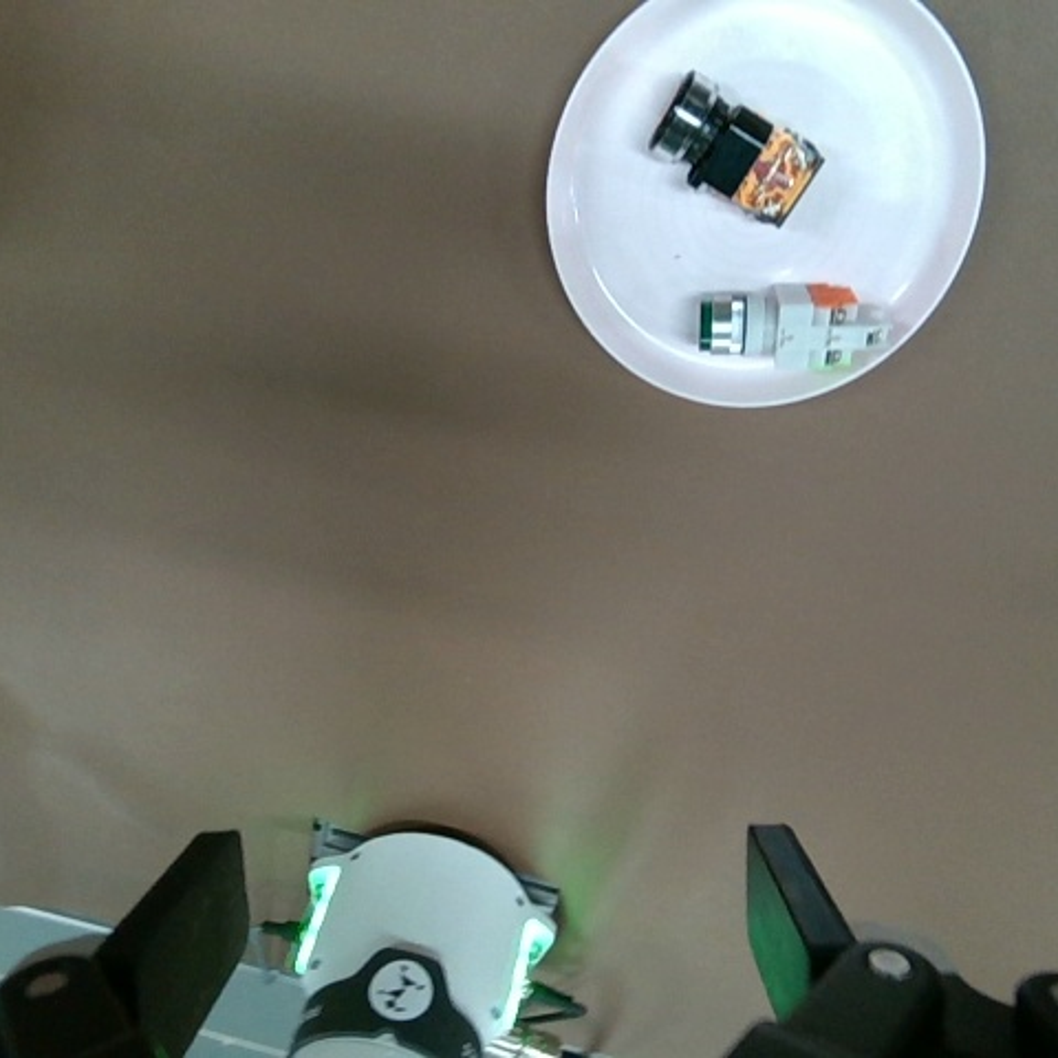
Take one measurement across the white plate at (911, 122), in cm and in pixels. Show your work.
Real size ≈ 18.8 cm
Edge pixels: (545, 203), (981, 203)
Size in the image = 981 - 545 = 436 px
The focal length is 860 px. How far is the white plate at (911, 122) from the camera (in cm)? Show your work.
Distance from the camera = focal length × real size / size in the image = 860 × 18.8 / 436 = 37.1 cm
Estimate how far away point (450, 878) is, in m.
0.589
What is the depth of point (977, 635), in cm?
47.4
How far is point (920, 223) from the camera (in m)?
0.372
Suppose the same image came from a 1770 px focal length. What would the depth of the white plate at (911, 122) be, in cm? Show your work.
Distance from the camera = focal length × real size / size in the image = 1770 × 18.8 / 436 = 76.3 cm
